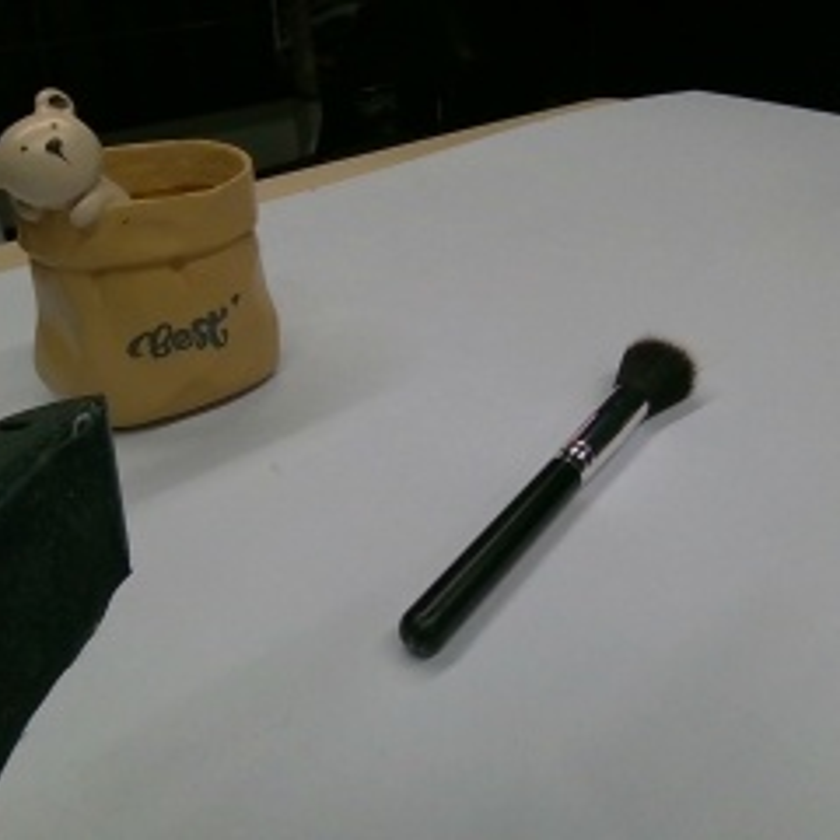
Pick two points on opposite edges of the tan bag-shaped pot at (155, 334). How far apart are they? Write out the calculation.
True span ≈ 7.1 cm
Opposite edges: (36, 301), (260, 263)
Span in pixels = √((260 - 36)² + (301 - 263)²) = 227 px
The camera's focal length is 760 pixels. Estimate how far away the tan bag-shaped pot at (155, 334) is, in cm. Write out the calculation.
Distance = focal length · true span / span in pixels = 760 · 7.1 / 227 = 23.8 cm
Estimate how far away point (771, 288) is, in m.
0.337
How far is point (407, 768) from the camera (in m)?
0.155
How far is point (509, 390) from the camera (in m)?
0.271
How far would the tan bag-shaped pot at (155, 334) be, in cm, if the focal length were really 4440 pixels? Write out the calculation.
Distance = focal length · true span / span in pixels = 4440 · 7.1 / 227 = 138.9 cm
